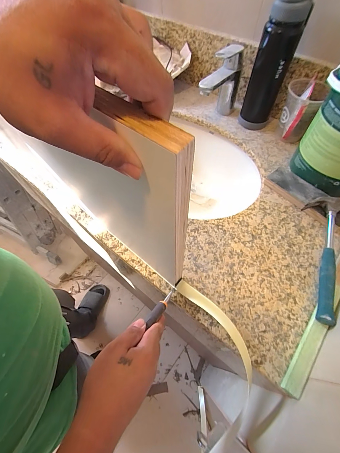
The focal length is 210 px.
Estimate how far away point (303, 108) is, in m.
0.491
